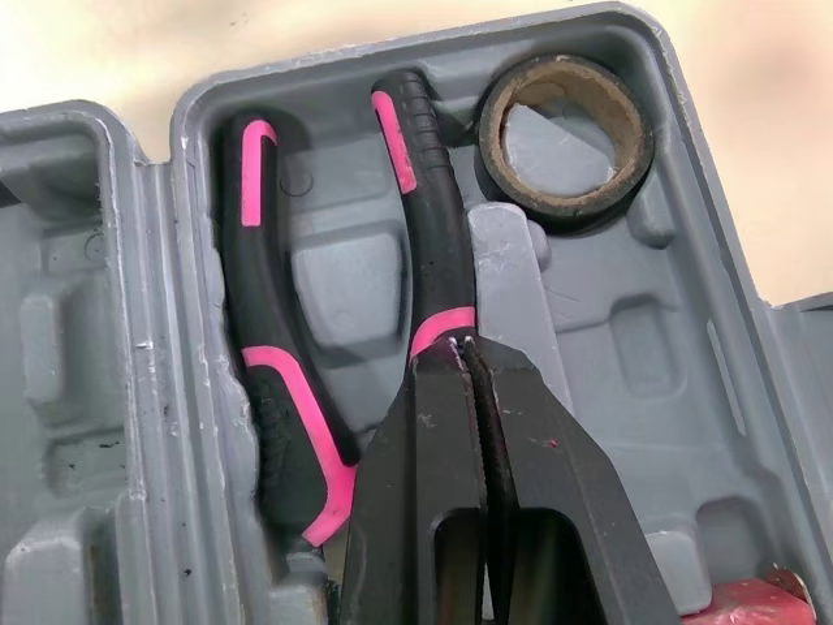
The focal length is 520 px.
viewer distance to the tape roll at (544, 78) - 12 centimetres.
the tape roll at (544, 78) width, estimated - 4 centimetres.
